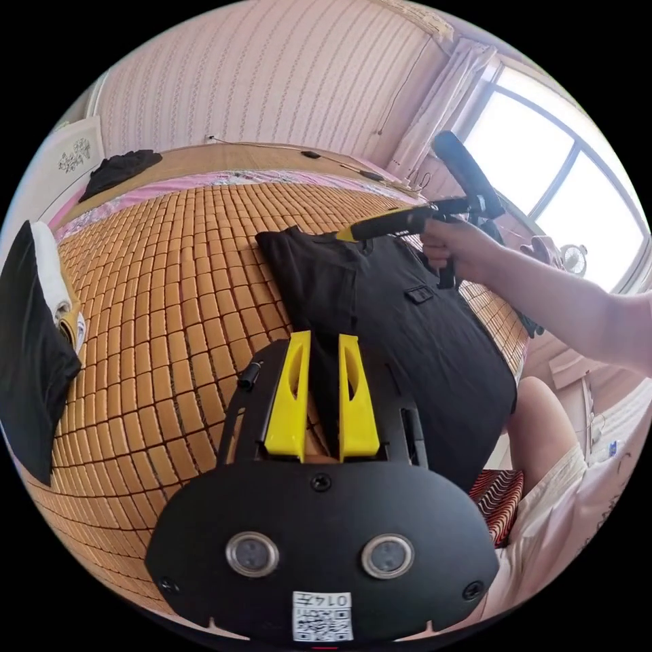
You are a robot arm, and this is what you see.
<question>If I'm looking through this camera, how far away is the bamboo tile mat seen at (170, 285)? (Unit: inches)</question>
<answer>Approx. 8.9in</answer>
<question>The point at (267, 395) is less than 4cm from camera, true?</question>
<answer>No</answer>
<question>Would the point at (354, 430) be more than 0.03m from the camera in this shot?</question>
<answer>Yes</answer>
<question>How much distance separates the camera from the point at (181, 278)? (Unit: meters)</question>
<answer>Approx. 0.239m</answer>
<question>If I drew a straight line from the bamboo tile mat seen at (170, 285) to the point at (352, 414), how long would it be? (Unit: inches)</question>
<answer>Approx. 12.3in</answer>
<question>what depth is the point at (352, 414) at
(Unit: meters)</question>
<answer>Approx. 0.072m</answer>
